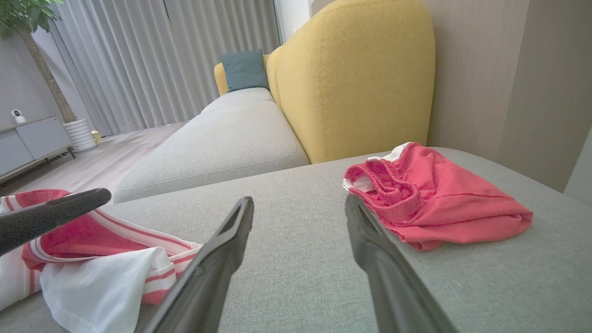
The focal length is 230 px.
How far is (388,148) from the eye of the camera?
0.584 meters

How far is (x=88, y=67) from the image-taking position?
9.868 feet

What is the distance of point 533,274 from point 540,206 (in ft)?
0.411

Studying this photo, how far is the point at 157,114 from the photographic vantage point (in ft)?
11.221

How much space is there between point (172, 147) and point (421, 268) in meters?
0.800

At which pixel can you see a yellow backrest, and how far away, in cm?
(355, 79), 49.9 cm

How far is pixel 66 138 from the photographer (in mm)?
2408

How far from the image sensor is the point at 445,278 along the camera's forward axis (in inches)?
7.65

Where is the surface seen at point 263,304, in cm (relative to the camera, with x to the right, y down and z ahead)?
(-2.8, 10.2, 19.5)

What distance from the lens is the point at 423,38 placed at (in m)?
0.484

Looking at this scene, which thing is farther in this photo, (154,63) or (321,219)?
(154,63)

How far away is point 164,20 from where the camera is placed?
2935mm

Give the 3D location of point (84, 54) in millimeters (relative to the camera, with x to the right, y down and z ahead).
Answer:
(-2871, -1773, 2931)

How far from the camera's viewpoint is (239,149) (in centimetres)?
66.8

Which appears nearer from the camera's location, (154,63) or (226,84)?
(226,84)

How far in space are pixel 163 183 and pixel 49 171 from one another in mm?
2620

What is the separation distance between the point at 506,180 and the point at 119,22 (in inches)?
167.10

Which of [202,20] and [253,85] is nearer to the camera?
[253,85]
